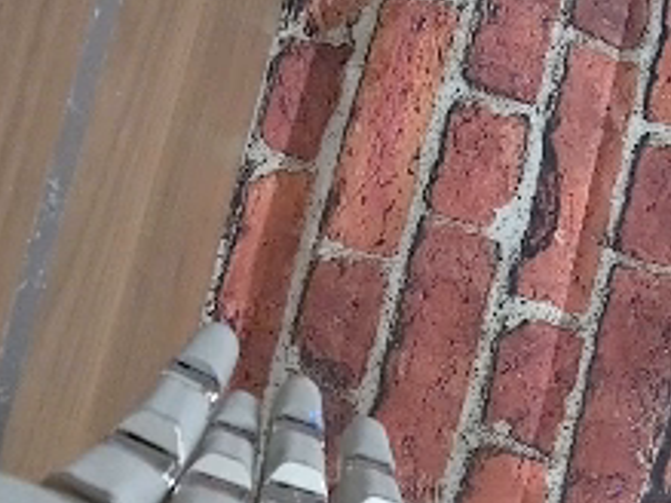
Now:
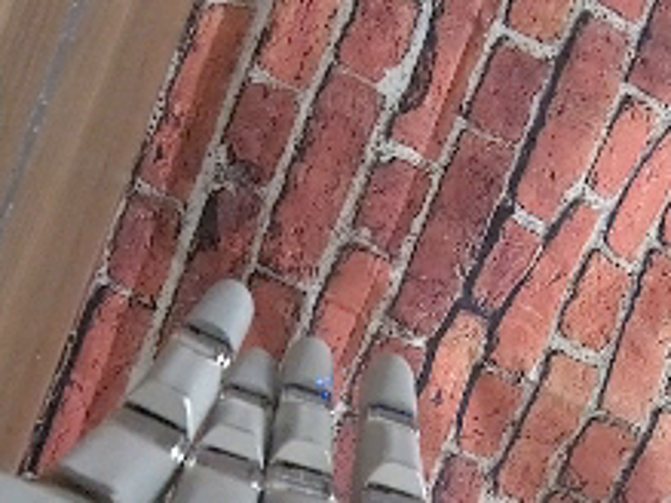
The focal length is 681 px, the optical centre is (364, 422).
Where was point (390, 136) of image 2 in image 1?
[515, 293]
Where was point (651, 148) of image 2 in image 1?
out of view
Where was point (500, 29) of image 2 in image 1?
[641, 126]
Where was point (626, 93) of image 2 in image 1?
out of view
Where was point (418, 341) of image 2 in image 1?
out of view
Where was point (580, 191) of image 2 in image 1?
out of view
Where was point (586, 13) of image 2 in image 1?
out of view
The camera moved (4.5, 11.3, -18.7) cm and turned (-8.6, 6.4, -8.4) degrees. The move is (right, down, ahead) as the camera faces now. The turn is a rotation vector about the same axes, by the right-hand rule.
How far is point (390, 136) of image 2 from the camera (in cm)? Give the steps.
Same point in image 1: (515, 293)
Lens distortion: small, but non-square pixels can throw off triangulation
Depth by eye ≈ 65.9 cm
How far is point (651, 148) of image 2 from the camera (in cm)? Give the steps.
Same point in image 1: out of view, so can't triangulate
Depth by eye ≈ 69.8 cm
